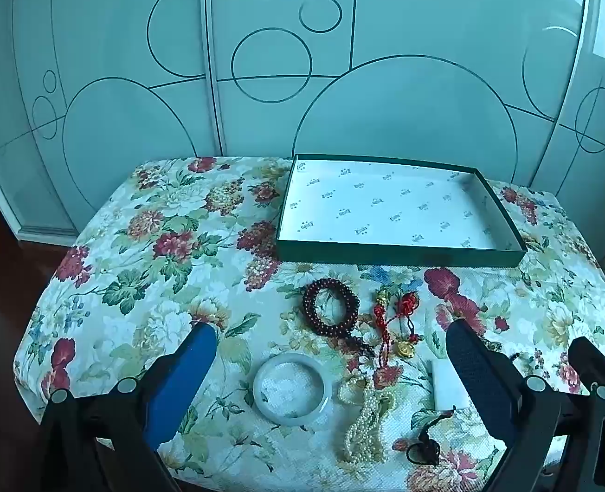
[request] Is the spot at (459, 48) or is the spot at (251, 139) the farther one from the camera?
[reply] The spot at (251, 139).
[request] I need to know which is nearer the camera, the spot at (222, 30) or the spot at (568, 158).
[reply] The spot at (222, 30).
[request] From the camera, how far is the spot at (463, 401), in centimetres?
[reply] Approximately 20.4 centimetres.
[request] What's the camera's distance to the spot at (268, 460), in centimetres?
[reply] Approximately 18.7 centimetres.
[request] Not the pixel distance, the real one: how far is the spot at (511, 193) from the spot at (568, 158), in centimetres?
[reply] Approximately 28.3 centimetres.
